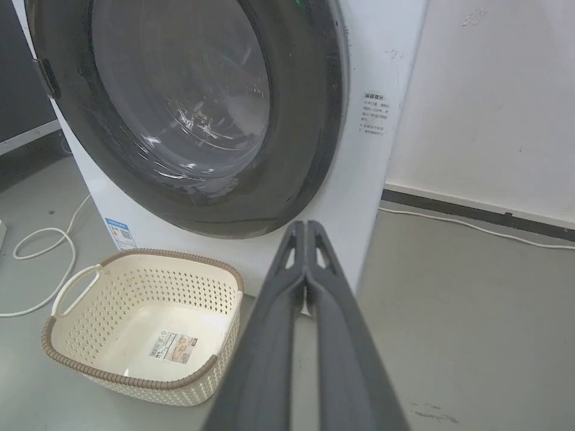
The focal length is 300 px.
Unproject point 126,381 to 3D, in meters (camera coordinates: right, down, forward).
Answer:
(-0.229, 0.236, 0.414)

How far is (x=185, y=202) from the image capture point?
19.07 inches

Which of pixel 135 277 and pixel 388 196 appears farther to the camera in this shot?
pixel 388 196

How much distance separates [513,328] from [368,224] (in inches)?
19.81

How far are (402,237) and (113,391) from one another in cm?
78.2

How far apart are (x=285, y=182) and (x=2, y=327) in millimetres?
739

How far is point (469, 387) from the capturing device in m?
0.54

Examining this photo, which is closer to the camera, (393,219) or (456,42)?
(456,42)

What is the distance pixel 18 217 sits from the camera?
94.3 cm

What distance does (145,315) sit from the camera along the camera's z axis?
2.141 ft

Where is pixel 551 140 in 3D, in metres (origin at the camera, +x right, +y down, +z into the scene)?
(0.684, -0.193, 0.707)

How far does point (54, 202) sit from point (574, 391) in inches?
58.71

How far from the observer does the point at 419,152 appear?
85.9 cm

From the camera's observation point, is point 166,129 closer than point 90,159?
Yes

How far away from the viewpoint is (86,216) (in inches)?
37.12

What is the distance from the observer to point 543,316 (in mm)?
647

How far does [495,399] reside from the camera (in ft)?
1.69

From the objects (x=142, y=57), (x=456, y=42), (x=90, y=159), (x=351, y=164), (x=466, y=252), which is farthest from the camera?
(x=466, y=252)

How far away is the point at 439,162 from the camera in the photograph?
852mm

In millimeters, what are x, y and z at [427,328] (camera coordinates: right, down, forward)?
(310, 252, 634)

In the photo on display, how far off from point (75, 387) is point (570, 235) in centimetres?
130.2

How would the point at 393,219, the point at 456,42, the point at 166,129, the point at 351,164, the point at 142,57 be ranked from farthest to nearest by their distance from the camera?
the point at 393,219 → the point at 456,42 → the point at 166,129 → the point at 142,57 → the point at 351,164

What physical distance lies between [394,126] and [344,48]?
105mm
